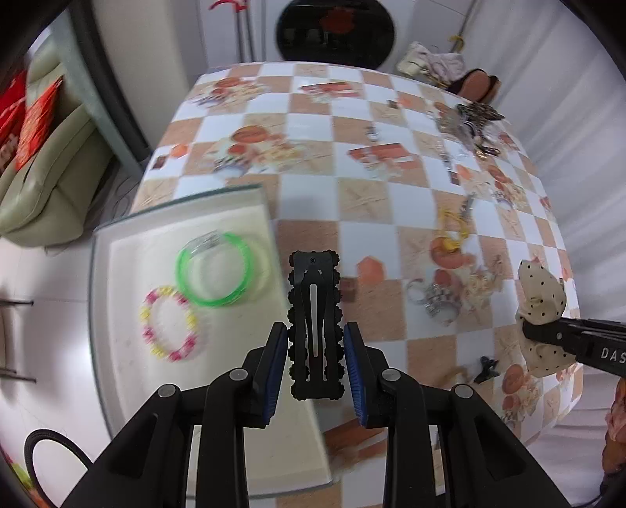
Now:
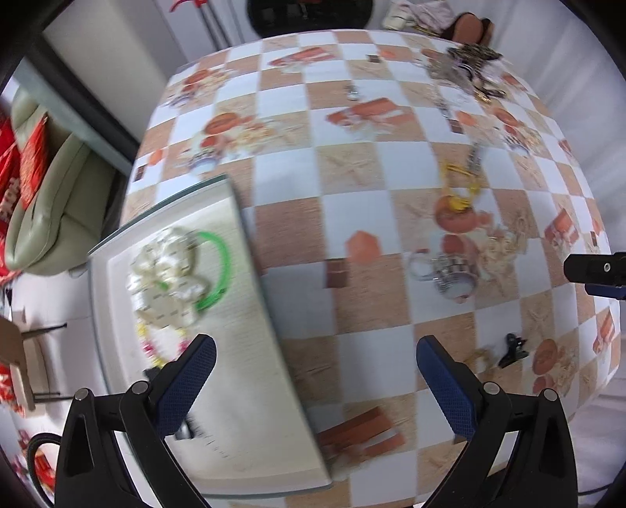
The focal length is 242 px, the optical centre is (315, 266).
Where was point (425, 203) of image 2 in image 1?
[423, 240]
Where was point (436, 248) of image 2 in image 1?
[429, 279]
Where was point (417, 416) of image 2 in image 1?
hidden
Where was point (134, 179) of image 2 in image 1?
[152, 167]
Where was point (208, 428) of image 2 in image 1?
hidden
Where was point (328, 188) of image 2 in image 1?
[345, 216]
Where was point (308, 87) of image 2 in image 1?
[334, 120]
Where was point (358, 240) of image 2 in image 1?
[367, 264]
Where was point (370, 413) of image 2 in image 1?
hidden
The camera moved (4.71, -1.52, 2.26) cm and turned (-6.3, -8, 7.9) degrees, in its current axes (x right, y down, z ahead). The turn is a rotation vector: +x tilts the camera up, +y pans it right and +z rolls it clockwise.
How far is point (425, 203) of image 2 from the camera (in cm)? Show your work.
Match in image 1: (423, 240)
Lens distortion: too large to triangulate
Estimated depth ≈ 21.7 cm
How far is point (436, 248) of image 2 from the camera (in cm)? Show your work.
Match in image 1: (429, 279)
Lens distortion: too large to triangulate
Estimated depth ≈ 20.7 cm
